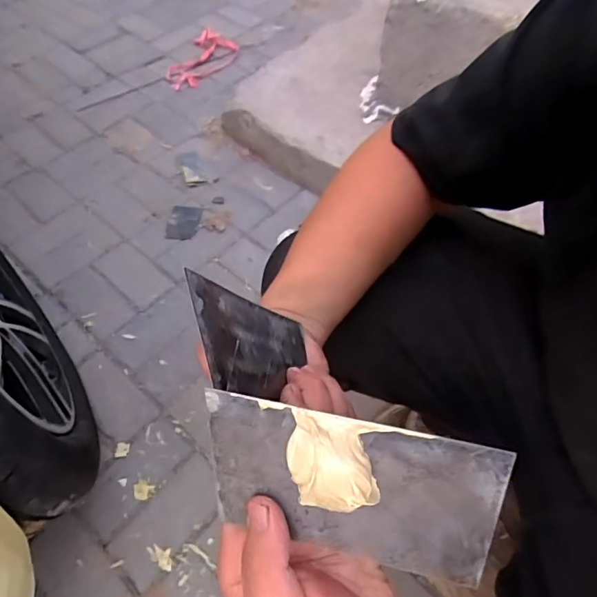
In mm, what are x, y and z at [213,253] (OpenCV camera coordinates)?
(-191, -101, 1052)

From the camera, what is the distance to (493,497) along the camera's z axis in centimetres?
20.8

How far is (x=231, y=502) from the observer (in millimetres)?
239

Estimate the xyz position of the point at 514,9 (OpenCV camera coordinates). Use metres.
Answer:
(0.387, -0.518, 0.841)

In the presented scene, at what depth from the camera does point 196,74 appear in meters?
1.43

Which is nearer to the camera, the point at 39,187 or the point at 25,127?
the point at 39,187

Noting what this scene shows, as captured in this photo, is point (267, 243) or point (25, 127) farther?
point (25, 127)

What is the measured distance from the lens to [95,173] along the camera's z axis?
1.19 m

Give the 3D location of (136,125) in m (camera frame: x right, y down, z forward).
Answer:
(-0.450, -0.481, 1.308)

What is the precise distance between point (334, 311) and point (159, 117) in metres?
1.13

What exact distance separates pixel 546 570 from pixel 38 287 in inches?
39.96

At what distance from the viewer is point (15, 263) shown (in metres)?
1.03

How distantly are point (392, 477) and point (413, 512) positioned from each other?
2.0 centimetres

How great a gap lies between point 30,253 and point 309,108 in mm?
727

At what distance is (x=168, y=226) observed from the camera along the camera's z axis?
3.564ft

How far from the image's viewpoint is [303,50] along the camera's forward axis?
129.1cm

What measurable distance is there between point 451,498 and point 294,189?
3.222 ft

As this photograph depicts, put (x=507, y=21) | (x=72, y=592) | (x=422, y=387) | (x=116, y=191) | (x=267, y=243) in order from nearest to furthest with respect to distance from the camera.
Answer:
1. (x=422, y=387)
2. (x=72, y=592)
3. (x=507, y=21)
4. (x=267, y=243)
5. (x=116, y=191)

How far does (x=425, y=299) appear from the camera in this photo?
466 mm

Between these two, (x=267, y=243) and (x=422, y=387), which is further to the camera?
(x=267, y=243)

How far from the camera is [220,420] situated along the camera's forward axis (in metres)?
0.23

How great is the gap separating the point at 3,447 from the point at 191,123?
3.487 feet

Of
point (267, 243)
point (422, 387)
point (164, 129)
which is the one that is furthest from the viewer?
point (164, 129)
